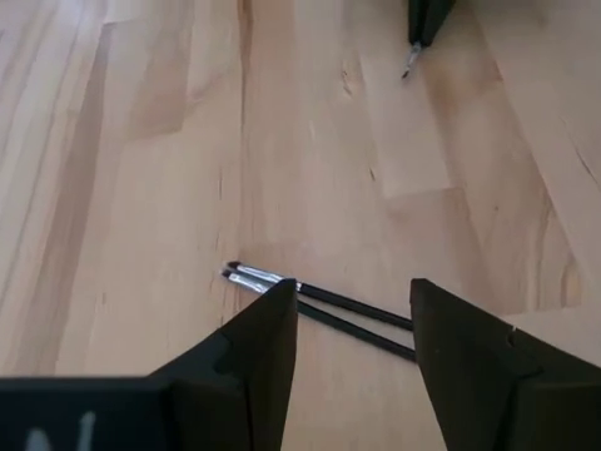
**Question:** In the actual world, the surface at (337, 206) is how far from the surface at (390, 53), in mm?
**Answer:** They're about 135 mm apart.

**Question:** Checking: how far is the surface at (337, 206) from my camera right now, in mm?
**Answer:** About 251 mm.

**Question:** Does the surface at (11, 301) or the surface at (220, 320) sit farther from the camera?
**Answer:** Probably the surface at (11, 301).

